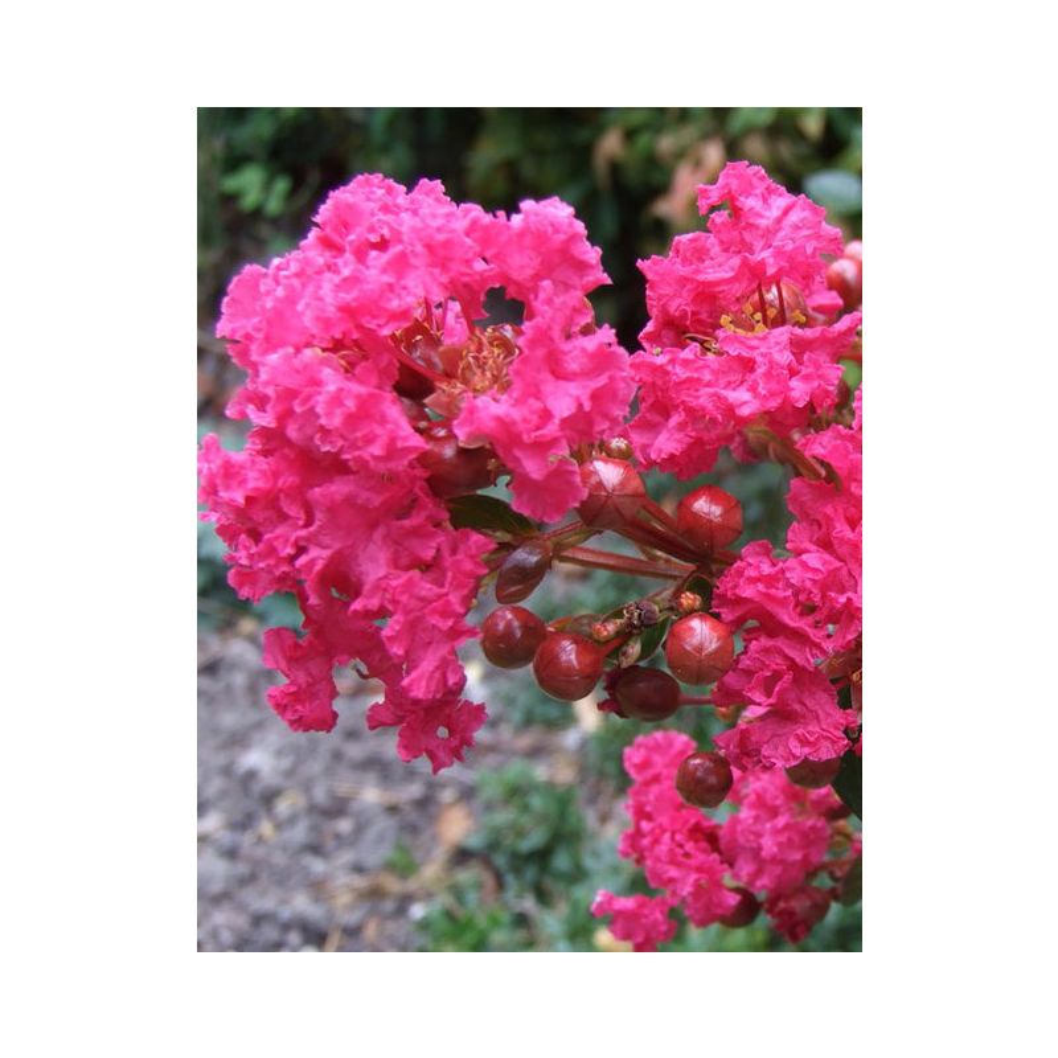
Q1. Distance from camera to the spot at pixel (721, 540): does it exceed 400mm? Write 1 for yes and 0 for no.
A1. 0

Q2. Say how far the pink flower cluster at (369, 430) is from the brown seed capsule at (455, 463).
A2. 14mm.

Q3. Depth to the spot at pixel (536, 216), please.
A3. 261mm.

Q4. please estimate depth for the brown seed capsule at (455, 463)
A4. 262mm.

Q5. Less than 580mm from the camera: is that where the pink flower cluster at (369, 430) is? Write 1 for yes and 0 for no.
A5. 1

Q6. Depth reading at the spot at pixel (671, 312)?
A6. 291mm.

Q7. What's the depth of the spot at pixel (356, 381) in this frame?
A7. 258mm.

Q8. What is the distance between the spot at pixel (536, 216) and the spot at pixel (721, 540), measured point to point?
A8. 58mm.

